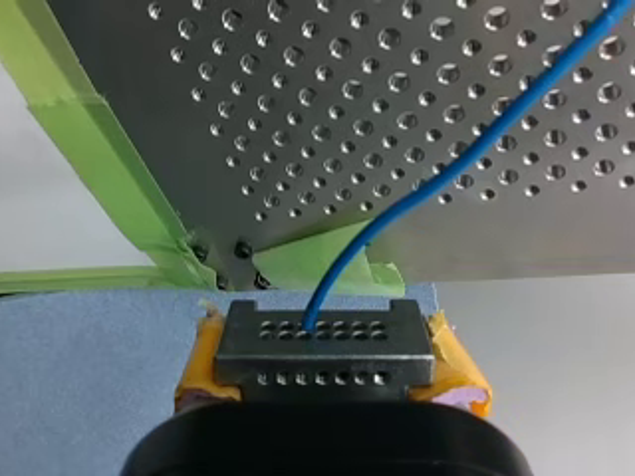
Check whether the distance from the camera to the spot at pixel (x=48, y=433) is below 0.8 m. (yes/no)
yes
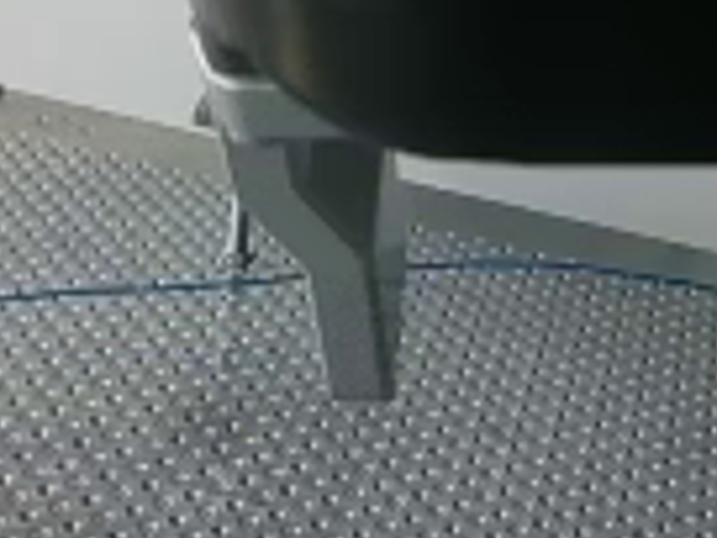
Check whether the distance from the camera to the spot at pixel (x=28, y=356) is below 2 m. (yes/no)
yes
